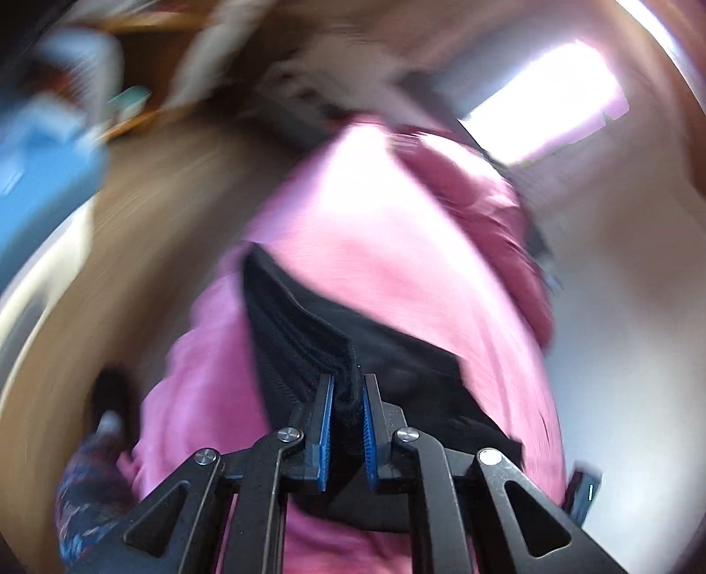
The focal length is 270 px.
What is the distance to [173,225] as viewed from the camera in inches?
28.43

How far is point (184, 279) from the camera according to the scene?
0.693 metres

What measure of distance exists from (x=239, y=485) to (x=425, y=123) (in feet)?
6.341

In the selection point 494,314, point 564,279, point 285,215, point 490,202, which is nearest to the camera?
point 285,215

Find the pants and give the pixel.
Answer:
(300,331)

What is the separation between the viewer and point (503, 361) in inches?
26.35

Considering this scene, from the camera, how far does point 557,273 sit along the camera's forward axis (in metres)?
2.101

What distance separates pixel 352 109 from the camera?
1.273 metres

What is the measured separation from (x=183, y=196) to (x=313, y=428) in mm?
1012

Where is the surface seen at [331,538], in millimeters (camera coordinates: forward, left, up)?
(174, 14, -200)

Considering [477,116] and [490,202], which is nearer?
[490,202]

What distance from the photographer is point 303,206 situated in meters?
0.405

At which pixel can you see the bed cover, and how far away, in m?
(375, 212), 0.529 m

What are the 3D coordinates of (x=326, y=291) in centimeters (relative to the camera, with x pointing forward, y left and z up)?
(31.9, 2.3, 2.0)

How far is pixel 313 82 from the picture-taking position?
117.9cm

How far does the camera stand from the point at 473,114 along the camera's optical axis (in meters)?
1.372

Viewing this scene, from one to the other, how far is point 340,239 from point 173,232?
644 mm

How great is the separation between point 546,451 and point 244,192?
1.596 metres

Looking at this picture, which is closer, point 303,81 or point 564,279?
point 303,81
